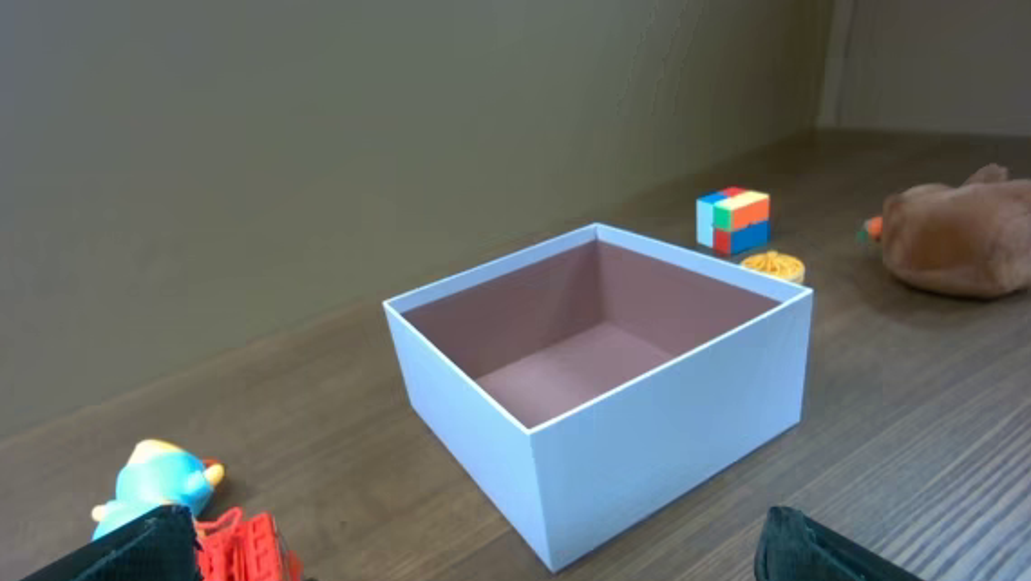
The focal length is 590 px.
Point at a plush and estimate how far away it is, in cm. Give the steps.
Position in the image: (961, 236)
Opposite edges: (961, 187), (961, 295)
Apparent size = 295 - 187 = 108 px
Physical size: about 8.1 cm
Distance from the camera = focal length * physical size / apparent size = 590 * 8.1 / 108 = 44.2 cm
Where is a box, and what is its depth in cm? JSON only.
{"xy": [605, 353], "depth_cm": 46.5}
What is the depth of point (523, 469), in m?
0.27
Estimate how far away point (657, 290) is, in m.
0.43
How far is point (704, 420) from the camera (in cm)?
30.8
